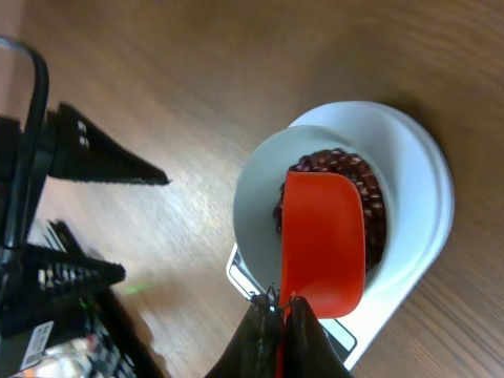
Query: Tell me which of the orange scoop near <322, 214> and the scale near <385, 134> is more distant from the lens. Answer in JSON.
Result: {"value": "scale"}
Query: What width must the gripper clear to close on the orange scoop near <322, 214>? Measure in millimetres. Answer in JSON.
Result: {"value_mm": 28}
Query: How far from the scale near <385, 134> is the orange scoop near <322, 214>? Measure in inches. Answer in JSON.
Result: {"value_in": 5.3}
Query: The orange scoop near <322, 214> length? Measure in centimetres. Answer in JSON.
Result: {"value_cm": 5.1}
